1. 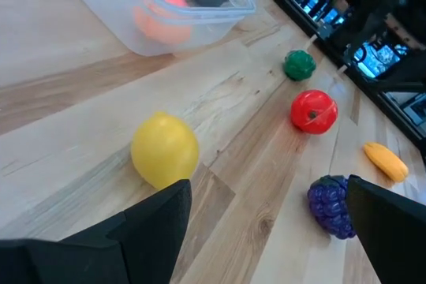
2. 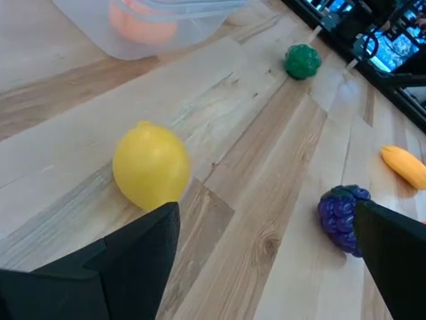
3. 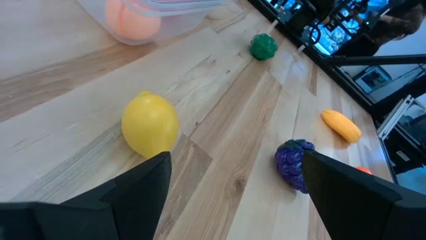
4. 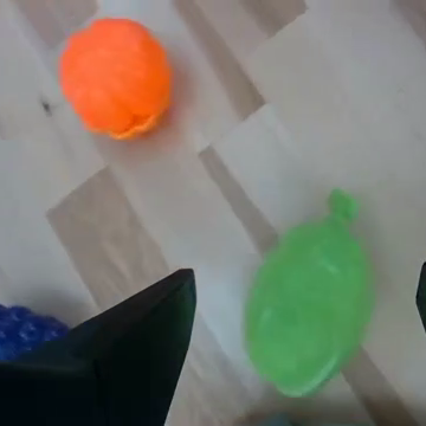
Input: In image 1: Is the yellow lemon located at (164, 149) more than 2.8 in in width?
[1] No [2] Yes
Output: [1] No
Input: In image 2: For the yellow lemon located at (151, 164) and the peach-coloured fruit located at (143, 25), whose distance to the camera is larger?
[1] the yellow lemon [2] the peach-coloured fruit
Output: [2] the peach-coloured fruit
